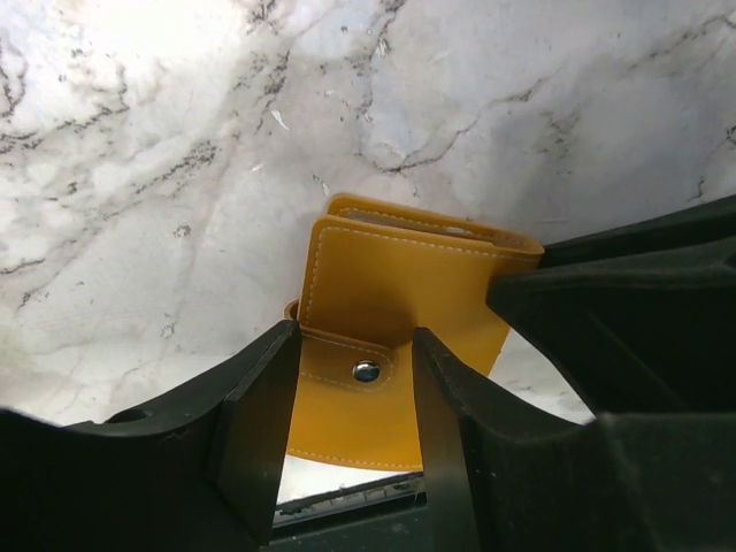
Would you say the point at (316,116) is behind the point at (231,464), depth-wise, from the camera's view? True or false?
True.
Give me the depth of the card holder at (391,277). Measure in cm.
~14.5 cm.
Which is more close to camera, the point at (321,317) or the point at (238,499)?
The point at (238,499).
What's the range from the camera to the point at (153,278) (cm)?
~16.1 cm.
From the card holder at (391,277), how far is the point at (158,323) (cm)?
~9.3 cm.
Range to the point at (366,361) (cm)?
~15.7 cm.
